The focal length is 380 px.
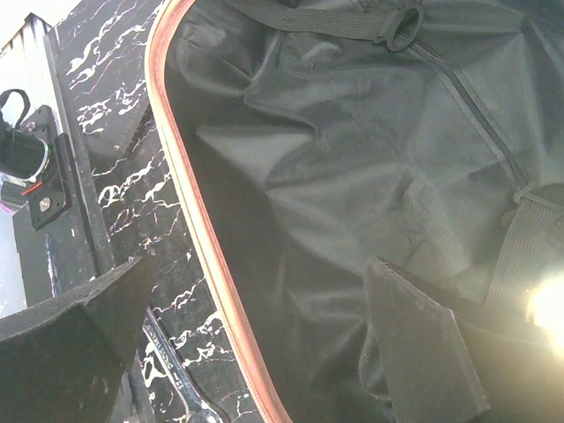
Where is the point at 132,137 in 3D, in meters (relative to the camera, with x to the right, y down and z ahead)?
(-0.188, -0.093, 0.471)

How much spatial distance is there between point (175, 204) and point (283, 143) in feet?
0.485

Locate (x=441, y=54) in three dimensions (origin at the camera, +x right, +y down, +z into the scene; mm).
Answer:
(126, -125, 308)

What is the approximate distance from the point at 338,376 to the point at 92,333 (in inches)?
8.43

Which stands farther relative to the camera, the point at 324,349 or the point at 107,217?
the point at 107,217

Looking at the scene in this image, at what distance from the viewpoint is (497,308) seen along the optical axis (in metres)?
0.237

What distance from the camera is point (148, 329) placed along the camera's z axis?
1.275ft

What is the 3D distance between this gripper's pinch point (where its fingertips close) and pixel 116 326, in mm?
57

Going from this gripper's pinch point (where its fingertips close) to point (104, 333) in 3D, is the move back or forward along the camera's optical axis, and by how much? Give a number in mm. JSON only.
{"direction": "back", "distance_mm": 47}

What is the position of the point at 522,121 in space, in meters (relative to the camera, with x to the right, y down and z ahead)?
(0.170, -0.064, 0.279)

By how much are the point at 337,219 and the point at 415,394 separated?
0.698 ft

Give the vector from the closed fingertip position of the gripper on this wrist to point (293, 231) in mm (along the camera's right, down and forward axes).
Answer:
(19, -4, 170)

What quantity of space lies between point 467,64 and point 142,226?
35.4 cm

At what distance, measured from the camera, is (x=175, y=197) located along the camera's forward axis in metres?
0.421

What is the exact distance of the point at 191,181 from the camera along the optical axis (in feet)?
0.910

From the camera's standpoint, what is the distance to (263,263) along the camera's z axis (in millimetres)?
299

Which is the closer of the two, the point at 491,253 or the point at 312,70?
the point at 491,253

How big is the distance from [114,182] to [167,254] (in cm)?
13.6

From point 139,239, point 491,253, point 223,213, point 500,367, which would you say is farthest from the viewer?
point 139,239

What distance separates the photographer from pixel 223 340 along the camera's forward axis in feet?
1.161

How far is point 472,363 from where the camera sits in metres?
0.074

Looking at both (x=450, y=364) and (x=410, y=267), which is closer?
(x=450, y=364)

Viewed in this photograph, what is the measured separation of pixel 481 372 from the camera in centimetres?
7.1

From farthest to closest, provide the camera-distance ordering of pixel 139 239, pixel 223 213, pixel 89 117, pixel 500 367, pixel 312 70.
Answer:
1. pixel 89 117
2. pixel 139 239
3. pixel 312 70
4. pixel 223 213
5. pixel 500 367

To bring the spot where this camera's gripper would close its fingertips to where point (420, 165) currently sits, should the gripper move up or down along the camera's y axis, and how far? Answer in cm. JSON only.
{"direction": "up", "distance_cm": 5.5}

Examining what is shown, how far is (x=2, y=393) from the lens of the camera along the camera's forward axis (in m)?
0.061

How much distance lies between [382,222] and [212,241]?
12.9 cm
